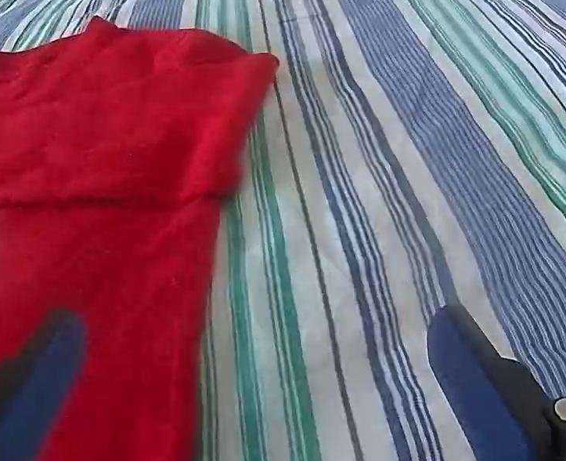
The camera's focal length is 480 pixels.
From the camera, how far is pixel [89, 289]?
Looks like 206 millimetres.

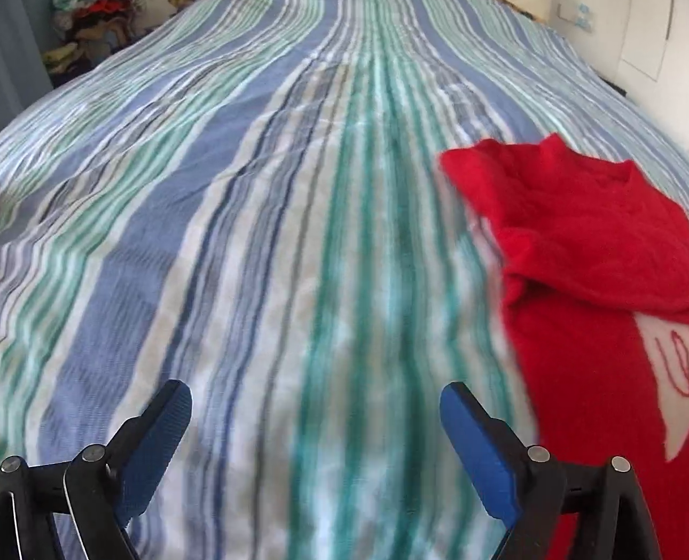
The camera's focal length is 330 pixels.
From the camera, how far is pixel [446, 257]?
Looks like 183 millimetres.

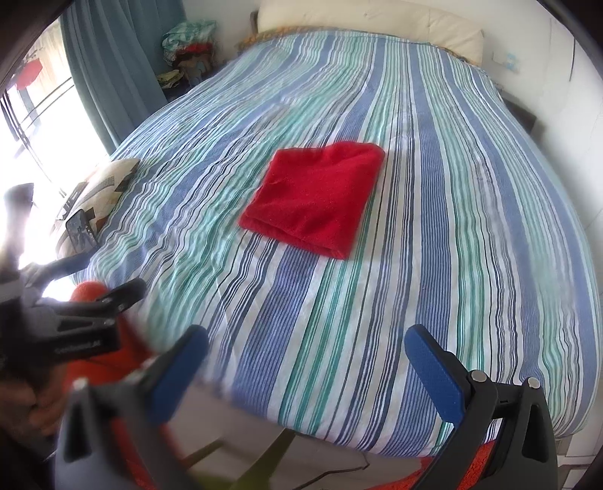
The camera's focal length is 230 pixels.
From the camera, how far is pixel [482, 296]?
Looks like 263 millimetres.

